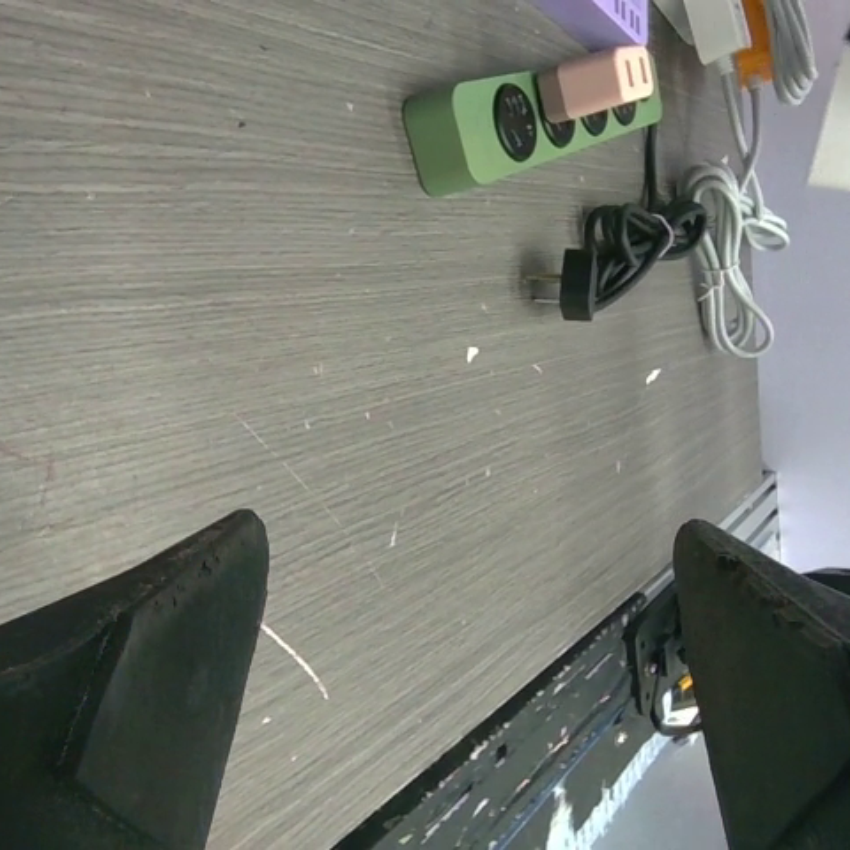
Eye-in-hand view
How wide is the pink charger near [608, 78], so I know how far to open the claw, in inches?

Best guess: 1.0in.

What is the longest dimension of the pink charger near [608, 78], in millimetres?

Somewhere around 57mm.

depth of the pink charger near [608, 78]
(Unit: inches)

The pink charger near [608, 78] sits about 14.3in away.

